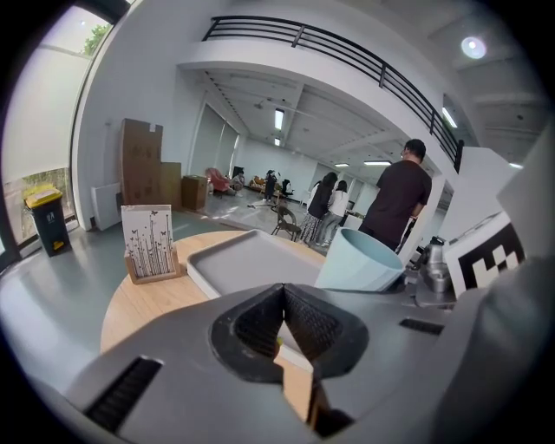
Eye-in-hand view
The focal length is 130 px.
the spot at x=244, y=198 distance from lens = 4.373 m
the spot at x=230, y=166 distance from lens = 4.833 m
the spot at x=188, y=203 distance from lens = 2.544 m
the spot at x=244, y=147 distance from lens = 4.710 m
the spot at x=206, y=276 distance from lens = 0.234 m
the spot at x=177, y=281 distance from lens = 0.208 m
